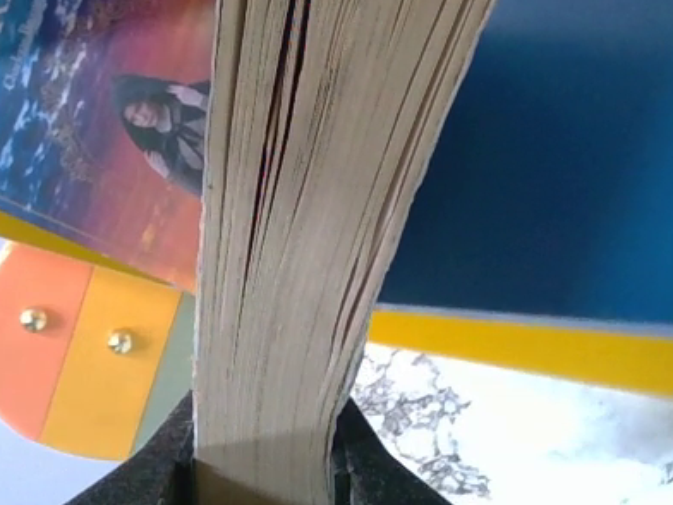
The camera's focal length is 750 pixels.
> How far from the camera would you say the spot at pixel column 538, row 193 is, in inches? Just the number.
7
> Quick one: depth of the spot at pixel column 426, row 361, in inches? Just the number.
18
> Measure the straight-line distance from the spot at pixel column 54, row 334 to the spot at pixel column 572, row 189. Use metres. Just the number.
0.55
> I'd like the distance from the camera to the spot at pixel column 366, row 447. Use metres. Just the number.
0.11
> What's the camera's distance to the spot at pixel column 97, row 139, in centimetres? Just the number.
32
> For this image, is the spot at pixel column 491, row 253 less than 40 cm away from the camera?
yes
